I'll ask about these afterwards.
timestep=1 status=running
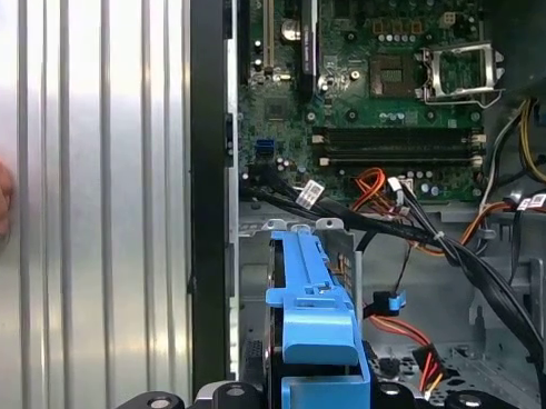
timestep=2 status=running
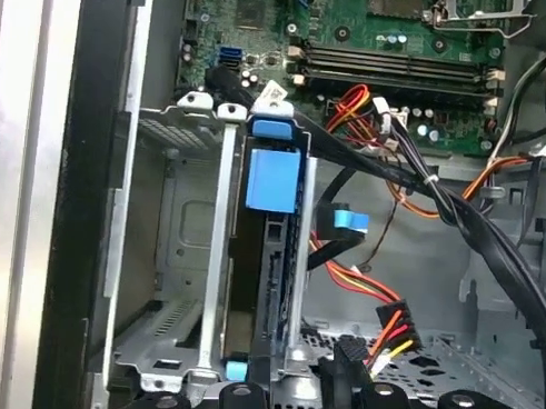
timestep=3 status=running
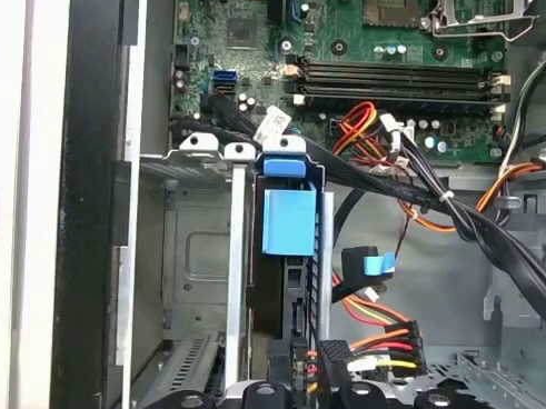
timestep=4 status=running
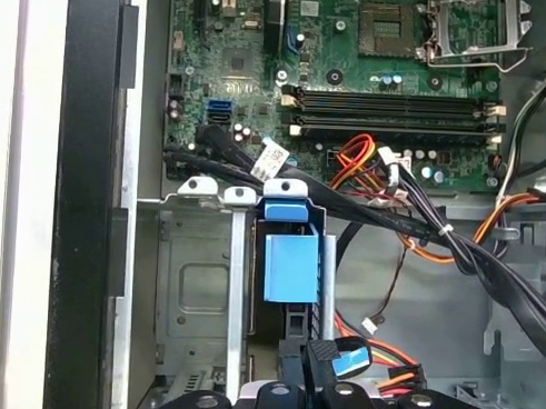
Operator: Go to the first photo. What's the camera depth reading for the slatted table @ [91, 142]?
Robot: About 426mm.
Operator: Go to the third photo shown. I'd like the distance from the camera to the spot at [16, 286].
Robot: About 334mm.
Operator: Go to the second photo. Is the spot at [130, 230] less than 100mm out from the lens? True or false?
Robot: False.
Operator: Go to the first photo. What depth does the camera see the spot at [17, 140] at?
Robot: About 423mm.
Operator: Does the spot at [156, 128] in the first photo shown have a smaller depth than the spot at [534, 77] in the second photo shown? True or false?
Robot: False.
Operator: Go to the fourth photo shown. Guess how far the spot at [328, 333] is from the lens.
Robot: About 182mm.
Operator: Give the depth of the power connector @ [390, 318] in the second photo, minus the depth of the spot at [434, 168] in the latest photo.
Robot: -105mm.
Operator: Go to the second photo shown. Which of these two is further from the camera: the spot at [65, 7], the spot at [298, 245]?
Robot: The spot at [65, 7].
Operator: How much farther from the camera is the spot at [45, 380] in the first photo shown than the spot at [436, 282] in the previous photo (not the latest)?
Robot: 88mm.
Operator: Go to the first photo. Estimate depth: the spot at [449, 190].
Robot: About 415mm.
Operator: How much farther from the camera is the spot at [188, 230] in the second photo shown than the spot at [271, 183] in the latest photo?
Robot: 172mm.
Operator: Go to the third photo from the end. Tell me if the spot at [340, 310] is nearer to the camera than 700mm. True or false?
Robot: True.
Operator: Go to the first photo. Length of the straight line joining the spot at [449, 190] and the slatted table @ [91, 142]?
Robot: About 346mm.
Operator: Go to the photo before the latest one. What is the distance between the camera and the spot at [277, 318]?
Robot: About 183mm.
